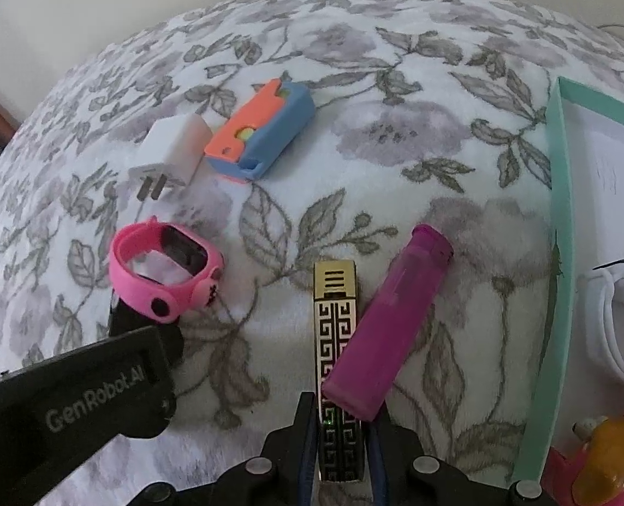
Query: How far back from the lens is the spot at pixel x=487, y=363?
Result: 0.113 metres
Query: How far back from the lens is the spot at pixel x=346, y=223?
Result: 0.157 metres
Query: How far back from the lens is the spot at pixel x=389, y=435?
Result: 0.083 metres
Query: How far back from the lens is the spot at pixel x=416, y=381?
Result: 0.117 metres
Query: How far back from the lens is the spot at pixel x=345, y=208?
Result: 0.161 metres
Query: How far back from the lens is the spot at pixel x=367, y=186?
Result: 0.164 metres
